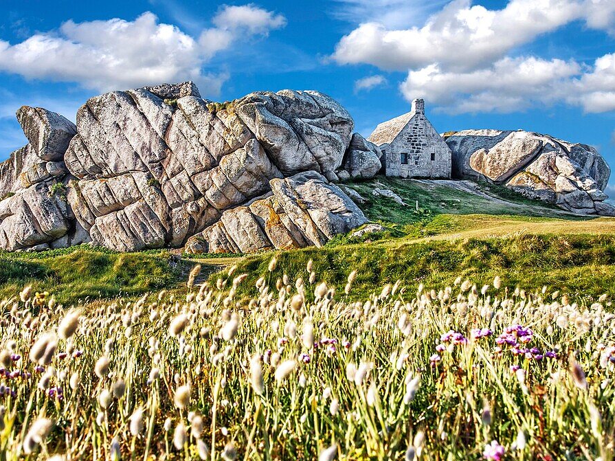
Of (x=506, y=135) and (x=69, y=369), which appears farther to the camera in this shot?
(x=506, y=135)

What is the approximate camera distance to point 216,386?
8.30ft

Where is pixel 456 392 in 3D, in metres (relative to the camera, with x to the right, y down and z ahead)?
(1.06, 1.15, 3.58)

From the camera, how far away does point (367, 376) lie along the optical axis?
11.7ft

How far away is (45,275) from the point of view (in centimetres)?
1762

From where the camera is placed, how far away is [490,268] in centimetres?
1460

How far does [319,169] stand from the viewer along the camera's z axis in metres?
35.6

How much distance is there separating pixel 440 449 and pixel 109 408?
2.42 meters

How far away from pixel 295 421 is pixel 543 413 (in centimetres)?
167

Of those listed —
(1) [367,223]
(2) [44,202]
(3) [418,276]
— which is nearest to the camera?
(3) [418,276]

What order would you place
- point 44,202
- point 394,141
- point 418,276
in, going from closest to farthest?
1. point 418,276
2. point 44,202
3. point 394,141

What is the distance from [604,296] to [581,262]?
871 centimetres

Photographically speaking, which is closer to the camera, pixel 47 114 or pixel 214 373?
pixel 214 373

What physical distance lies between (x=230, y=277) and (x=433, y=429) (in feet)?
41.8

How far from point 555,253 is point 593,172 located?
43189mm

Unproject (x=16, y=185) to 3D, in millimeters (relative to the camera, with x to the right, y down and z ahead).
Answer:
(-22942, -3580, 38985)

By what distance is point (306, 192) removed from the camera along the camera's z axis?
1231 inches

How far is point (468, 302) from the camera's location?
6.02 meters

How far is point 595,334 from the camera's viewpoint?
17.4 ft

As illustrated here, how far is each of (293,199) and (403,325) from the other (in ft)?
90.6

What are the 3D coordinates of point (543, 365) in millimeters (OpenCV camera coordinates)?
(2089, 1191, 4468)

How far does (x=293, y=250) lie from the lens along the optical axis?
17134 millimetres

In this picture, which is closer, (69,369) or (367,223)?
(69,369)
